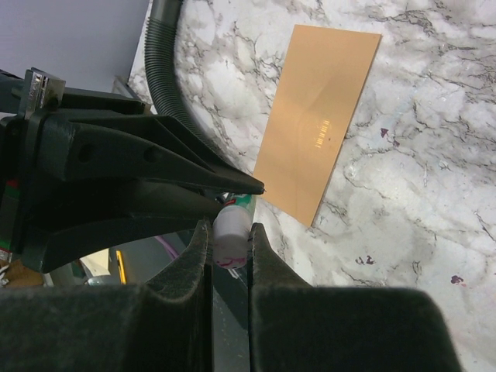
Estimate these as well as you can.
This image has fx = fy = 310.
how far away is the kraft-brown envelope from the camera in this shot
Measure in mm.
Approximately 337 mm.

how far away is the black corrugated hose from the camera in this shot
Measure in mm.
Approximately 492 mm.

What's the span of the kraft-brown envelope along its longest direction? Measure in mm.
Approximately 218 mm.

